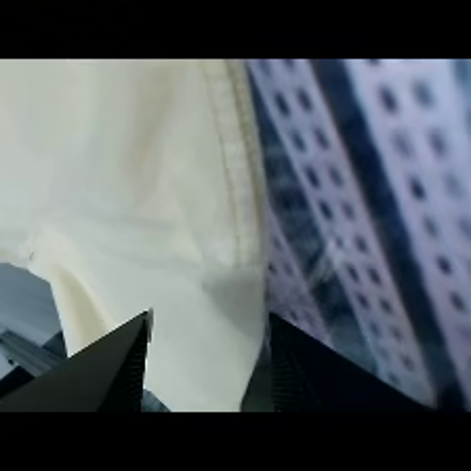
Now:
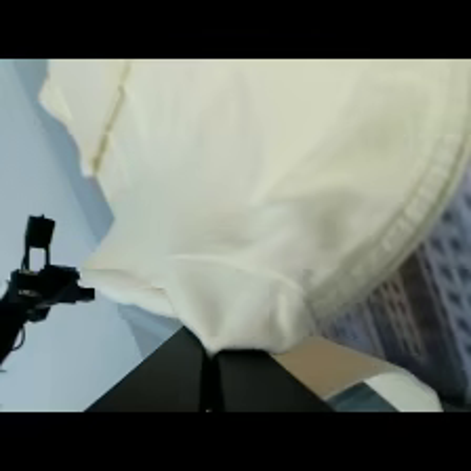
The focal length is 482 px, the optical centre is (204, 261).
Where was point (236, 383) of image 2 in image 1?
on the gripper
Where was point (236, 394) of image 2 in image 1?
on the gripper
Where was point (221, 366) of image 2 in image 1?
on the gripper
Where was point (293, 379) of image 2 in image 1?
on the gripper
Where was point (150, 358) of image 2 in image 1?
on the gripper
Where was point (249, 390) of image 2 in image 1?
on the gripper
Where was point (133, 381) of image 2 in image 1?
on the gripper
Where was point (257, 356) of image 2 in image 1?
on the gripper
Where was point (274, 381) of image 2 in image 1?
on the gripper
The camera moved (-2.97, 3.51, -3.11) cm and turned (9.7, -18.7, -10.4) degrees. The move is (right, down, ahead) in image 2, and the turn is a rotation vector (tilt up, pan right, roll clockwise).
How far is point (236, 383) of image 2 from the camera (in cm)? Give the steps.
Match in image 1: it moves with the camera, so can't triangulate
Depth ~ 11.4 cm
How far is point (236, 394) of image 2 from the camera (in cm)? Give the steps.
Match in image 1: it moves with the camera, so can't triangulate
Depth ~ 11.0 cm
